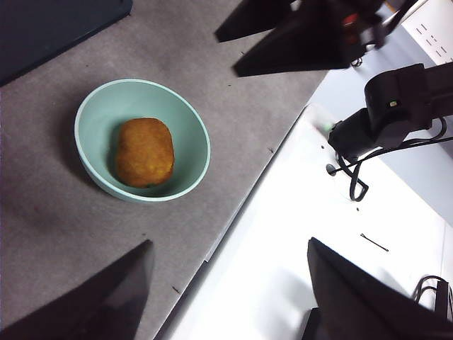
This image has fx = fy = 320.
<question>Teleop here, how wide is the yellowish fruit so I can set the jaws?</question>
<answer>approx. 52 mm</answer>
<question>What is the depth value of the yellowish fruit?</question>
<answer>approx. 291 mm</answer>
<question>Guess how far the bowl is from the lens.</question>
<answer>approx. 328 mm</answer>
